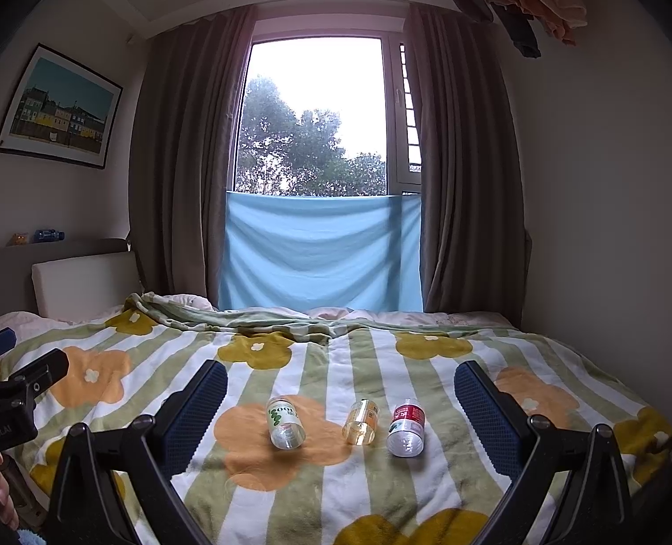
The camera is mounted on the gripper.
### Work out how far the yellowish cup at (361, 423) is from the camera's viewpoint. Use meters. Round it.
around 0.43 meters

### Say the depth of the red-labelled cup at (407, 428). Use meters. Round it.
around 0.39 meters

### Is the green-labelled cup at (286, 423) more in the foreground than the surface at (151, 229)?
yes

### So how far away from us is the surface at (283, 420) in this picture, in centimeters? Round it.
around 42 centimeters

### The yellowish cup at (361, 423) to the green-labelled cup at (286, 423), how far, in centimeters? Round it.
around 13 centimeters

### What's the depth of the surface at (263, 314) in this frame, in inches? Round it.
around 40 inches

